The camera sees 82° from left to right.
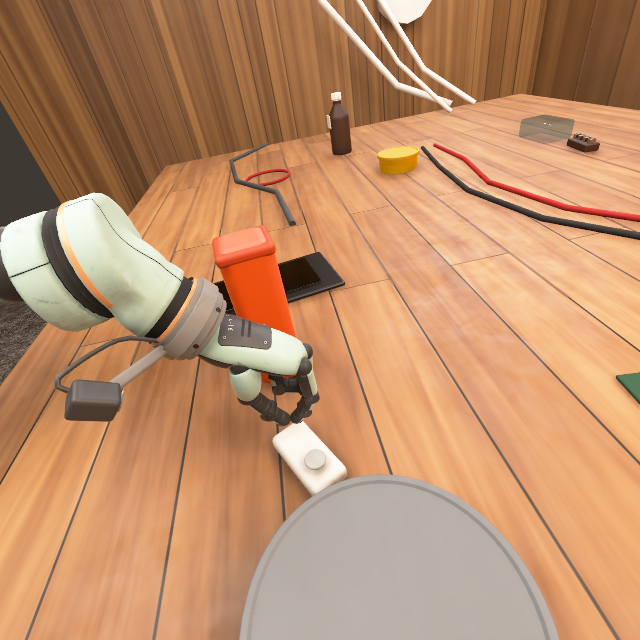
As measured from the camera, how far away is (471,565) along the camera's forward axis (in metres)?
0.221

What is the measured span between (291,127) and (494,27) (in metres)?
1.105

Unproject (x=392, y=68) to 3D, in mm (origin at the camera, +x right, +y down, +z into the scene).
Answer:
(364, -1264, 1830)

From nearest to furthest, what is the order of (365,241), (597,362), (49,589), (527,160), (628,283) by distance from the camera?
(49,589)
(597,362)
(628,283)
(365,241)
(527,160)

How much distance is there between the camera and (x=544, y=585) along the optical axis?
250mm

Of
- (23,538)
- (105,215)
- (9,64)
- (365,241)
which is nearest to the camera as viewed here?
(105,215)

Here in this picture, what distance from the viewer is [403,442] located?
1.154 feet

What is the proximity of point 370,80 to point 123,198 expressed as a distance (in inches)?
56.86

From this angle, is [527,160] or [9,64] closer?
[527,160]

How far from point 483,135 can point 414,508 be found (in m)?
1.252

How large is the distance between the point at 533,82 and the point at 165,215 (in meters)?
2.098

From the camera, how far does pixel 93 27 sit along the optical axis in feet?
5.140

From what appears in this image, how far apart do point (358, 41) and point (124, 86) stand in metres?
1.094

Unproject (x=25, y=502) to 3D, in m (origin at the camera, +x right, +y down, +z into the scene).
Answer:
(-0.294, 0.182, 0.364)

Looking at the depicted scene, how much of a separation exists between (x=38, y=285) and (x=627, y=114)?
153.7 centimetres

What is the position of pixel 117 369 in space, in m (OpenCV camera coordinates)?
(-0.283, 0.069, 0.509)

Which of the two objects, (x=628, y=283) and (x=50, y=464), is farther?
(x=628, y=283)

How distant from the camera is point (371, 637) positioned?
202 mm

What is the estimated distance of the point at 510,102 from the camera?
149.7 centimetres

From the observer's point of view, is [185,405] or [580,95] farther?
[580,95]

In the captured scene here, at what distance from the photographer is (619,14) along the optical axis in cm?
142.6

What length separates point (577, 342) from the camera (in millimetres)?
418

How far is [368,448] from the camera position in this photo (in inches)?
13.88
